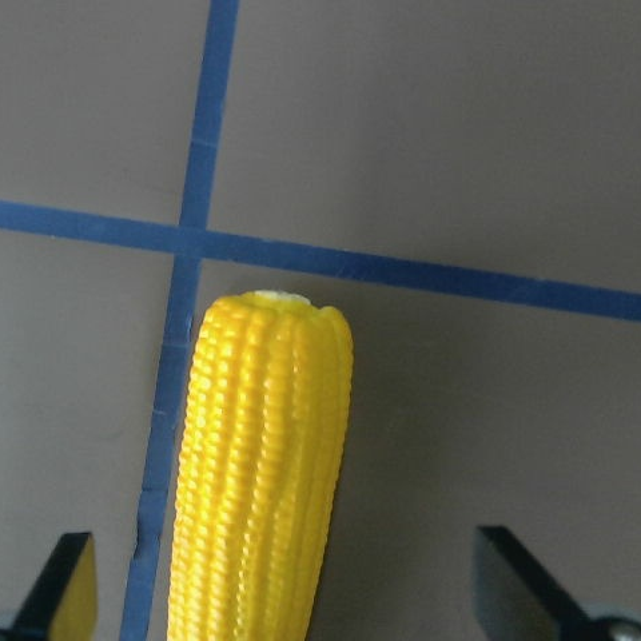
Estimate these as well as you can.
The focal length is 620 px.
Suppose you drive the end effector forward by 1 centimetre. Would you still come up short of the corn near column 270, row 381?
Yes

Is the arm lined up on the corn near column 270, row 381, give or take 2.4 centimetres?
No

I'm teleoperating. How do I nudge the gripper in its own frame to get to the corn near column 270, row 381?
0.1 centimetres to the left, 3.8 centimetres up, 2.5 centimetres forward

